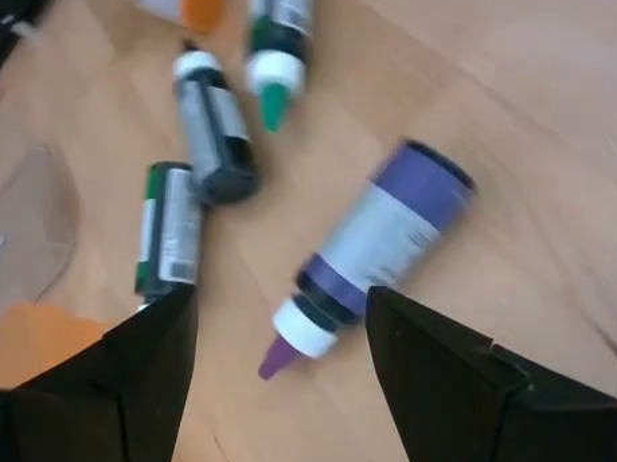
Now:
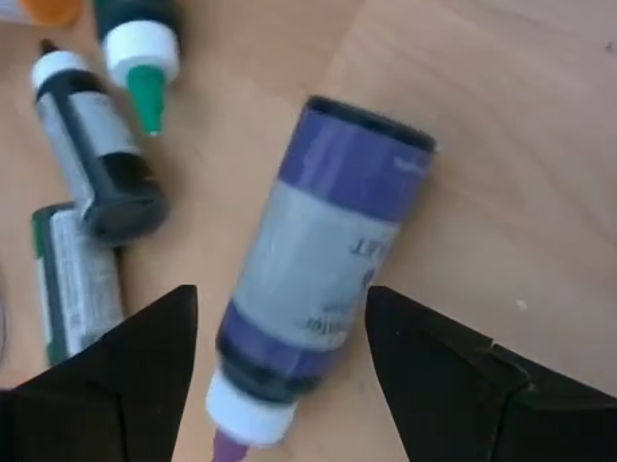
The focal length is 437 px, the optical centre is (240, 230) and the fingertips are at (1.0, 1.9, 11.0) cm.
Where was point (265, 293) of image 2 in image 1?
[345, 251]
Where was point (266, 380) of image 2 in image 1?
[326, 309]
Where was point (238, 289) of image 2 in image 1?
[323, 246]
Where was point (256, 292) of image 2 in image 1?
[339, 249]
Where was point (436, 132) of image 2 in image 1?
[478, 182]
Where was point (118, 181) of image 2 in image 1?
[236, 158]
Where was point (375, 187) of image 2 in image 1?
[436, 203]
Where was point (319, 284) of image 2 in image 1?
[382, 253]
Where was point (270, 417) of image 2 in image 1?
[321, 334]
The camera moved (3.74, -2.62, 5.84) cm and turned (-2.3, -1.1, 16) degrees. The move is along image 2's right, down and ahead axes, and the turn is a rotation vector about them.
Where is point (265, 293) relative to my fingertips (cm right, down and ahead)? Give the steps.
In image 1: (345, 251)
Lens distortion: small
Without the rotation = (345, 251) rotated by (2.3, 1.1, -16) degrees = (353, 203)
Parallax in y = 203 - 293 = -90 px
Pixels from centre = 203 - 230 = -27 px
Depth = (focal length · move down - pixels from centre · move ahead) / parallax = (437 · (-2.62) - (-27) · 5.84) / (-90) = (-1144.94 - (-157.68)) / (-90) = -987.26 / (-90) = 11.0 cm
Right of the camera = (x - centre x) · depth / focal length = (265 - 240) · 11.0 / 437 = 0.6 cm
Down from the camera = (y - centre y) · depth / focal length = (293 - 230) · 11.0 / 437 = 1.6 cm
Offset = (right, down, depth) - fingertips = (0.6, 1.6, 11.0) - (1.0, 1.9, 11.0) = (-0.4, -0.3, 0.0) cm
Between the fingers? yes
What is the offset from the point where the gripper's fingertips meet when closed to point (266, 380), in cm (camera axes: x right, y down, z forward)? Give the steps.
In image 1: (326, 309)
Lens distortion: small
Without the rotation = (326, 309) rotated by (2.3, 1.1, -16) degrees = (350, 264)
Parallax in y = 264 - 380 = -116 px
Pixels from centre = 264 - 230 = 34 px
Depth = (focal length · move down - pixels from centre · move ahead) / parallax = (437 · (-2.62) - 34 · 5.84) / (-116) = (-1144.94 - 198.56) / (-116) = -1343.5 / (-116) = 11.6 cm
Right of the camera = (x - centre x) · depth / focal length = (266 - 240) · 11.6 / 437 = 0.7 cm
Down from the camera = (y - centre y) · depth / focal length = (380 - 230) · 11.6 / 437 = 4.0 cm
Offset = (right, down, depth) - fingertips = (0.7, 4.0, 11.6) - (1.0, 1.9, 11.0) = (-0.3, 2.1, 0.6) cm
Between the fingers? no
